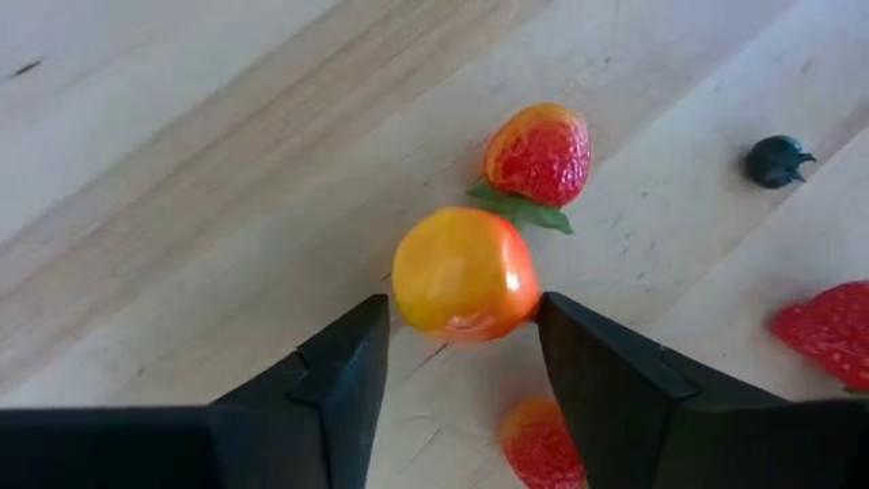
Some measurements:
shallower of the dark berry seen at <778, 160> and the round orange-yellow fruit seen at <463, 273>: round orange-yellow fruit
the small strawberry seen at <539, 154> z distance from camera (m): 0.10
